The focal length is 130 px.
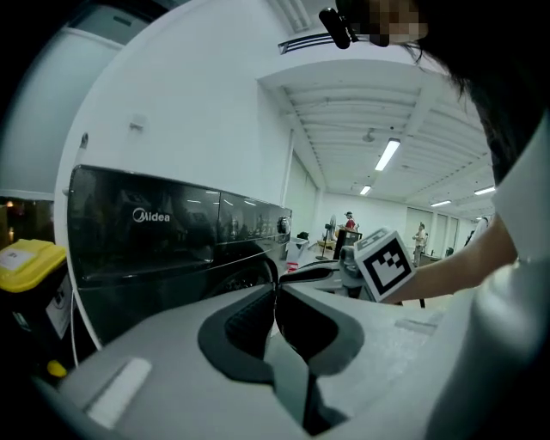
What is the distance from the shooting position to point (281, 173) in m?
1.961

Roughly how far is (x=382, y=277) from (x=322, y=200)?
5.742 meters

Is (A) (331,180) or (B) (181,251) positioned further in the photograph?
(A) (331,180)

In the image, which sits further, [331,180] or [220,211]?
[331,180]

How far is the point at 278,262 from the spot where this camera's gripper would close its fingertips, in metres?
0.365

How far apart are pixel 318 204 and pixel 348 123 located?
3.679 m

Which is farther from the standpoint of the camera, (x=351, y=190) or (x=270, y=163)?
(x=351, y=190)

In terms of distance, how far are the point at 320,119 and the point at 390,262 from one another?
2547 mm

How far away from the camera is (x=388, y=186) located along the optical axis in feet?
11.714

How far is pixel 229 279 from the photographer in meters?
0.250

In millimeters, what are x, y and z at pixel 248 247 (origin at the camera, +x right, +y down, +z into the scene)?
(-62, 56, 284)

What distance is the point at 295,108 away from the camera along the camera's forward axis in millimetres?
1684

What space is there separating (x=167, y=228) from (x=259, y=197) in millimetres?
1449

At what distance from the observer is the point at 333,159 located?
3103 millimetres

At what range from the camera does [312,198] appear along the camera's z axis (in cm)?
459.2

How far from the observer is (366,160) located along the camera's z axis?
2635mm

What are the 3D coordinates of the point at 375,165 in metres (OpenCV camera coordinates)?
(2.531, -1.468, 2.712)

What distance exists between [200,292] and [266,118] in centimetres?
183.4

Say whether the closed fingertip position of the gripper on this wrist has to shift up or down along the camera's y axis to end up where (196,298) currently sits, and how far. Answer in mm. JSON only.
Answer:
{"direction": "down", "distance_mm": 75}

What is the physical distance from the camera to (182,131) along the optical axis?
638 millimetres

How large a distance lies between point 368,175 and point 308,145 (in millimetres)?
2262

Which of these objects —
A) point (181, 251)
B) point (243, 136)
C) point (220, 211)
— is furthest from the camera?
point (243, 136)

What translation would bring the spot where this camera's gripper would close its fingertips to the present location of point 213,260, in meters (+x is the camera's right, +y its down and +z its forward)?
(-0.116, 0.013, 0.095)

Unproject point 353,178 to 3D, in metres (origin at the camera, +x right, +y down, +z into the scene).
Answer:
(2.618, -1.502, 3.920)

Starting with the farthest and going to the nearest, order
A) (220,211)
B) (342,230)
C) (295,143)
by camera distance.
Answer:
(342,230) > (295,143) > (220,211)

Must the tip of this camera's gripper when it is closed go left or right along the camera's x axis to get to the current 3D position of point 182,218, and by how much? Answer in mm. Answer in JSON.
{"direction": "left", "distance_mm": 135}

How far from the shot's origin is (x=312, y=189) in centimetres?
446.5
